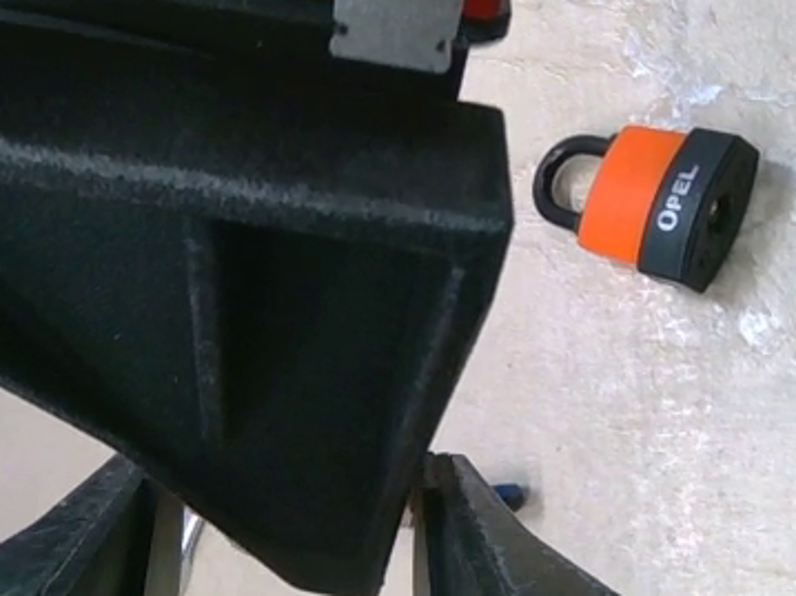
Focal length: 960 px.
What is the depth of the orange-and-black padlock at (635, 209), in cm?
28.5
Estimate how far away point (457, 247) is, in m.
0.07
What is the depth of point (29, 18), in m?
0.09
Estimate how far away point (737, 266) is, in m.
0.28
